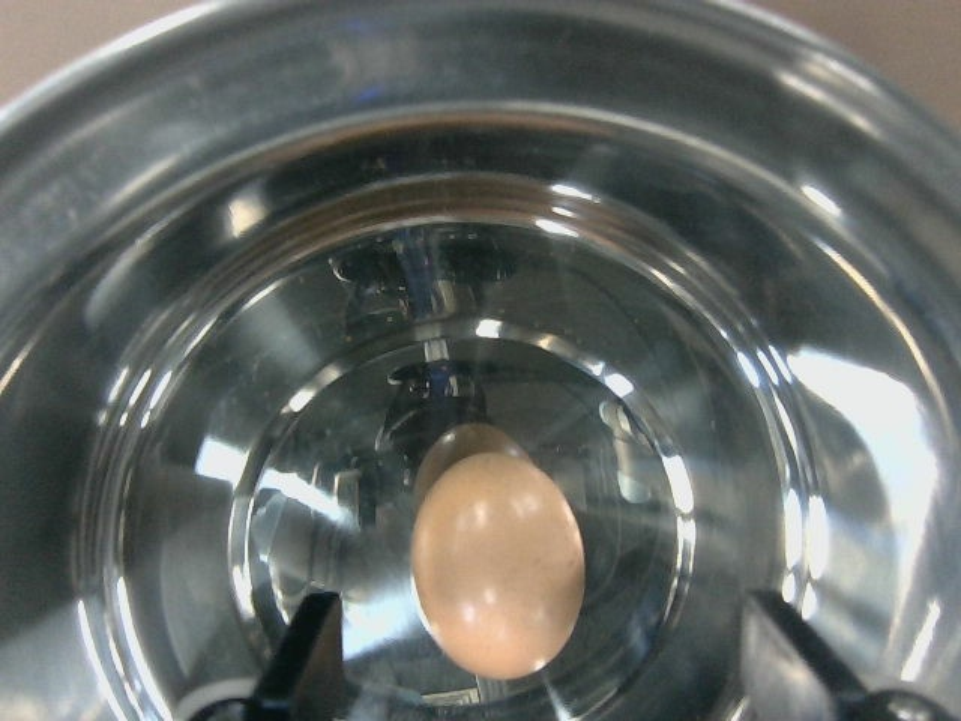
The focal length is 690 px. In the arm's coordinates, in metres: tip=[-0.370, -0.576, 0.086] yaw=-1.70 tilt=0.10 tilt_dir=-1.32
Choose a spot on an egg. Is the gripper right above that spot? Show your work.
Egg: pixel (496, 561)
Going straight down, the gripper lands at: (537, 610)
Gap right in the image ~ -0.010 m
Gap up in the image ~ 0.012 m
Image right, in the arm's axes = (cos(yaw), sin(yaw)) = (cos(-1.70), sin(-1.70)) = (-0.129, -0.992)
Image up, in the arm's axes = (-sin(yaw), cos(yaw)) = (0.992, -0.129)
Move = gap right * image right + gap up * image up = -0.010 * (-0.129, -0.992) + 0.012 * (0.992, -0.129) = (0.013, 0.008) m
Target = tip + move = (-0.370, -0.576) + (0.013, 0.008) = (-0.357, -0.568) m
Distance to move = sqrt(0.013**2 + 0.008**2) = 0.015 m
Lined up (within 0.02 m)? 0.015 < 0.02, so yes
